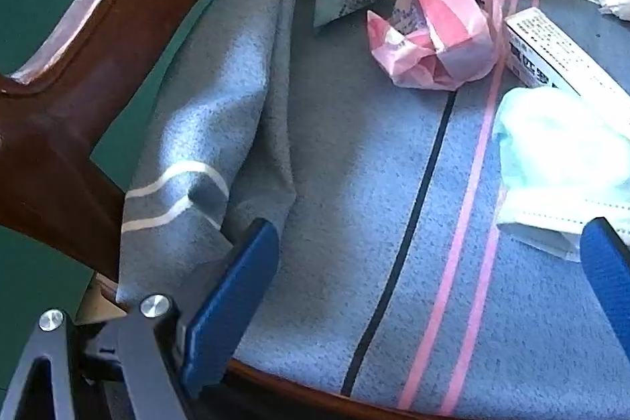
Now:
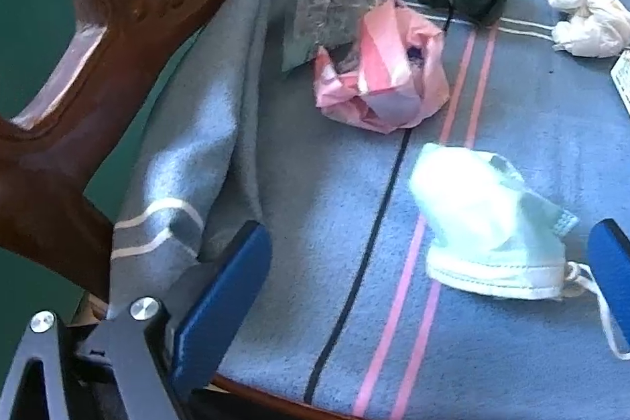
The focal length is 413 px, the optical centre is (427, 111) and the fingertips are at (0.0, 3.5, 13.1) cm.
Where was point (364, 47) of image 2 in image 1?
out of view
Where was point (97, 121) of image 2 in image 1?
[107, 75]
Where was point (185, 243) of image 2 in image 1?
[207, 214]
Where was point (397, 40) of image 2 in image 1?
out of view
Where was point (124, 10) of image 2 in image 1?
out of view
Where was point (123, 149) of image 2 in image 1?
[137, 110]
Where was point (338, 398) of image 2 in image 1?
[381, 390]
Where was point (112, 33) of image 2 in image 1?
out of view
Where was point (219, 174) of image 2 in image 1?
[247, 134]
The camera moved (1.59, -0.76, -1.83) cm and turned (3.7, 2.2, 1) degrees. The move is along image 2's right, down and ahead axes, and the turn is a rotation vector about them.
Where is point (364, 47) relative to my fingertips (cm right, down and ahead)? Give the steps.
Match in image 1: out of view, so can't triangulate
Estimated depth ≈ 20.1 cm
Right of the camera = (x - centre x) · depth / focal length = (364 - 427) · 20.1 / 413 = -3.1 cm
Down from the camera = (y - centre y) · depth / focal length = (47 - 111) · 20.1 / 413 = -3.1 cm
Offset = (right, down, depth) - fingertips = (-3.1, -3.1, 20.1) - (0.0, 3.5, 13.1) = (-3.1, -6.6, 7.0) cm
Would the fingertips close on that exact spot? no
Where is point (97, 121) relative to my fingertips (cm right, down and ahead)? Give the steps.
Match in image 1: (107, 75)
Lens distortion: too large to triangulate
Estimated depth ≈ 13.2 cm
Right of the camera ≈ -13.8 cm
Down from the camera ≈ 0.4 cm
Offset = (right, down, depth) - fingertips = (-13.8, 0.4, 13.2) - (0.0, 3.5, 13.1) = (-13.8, -3.1, 0.1) cm
Would the fingertips close on that exact spot? no
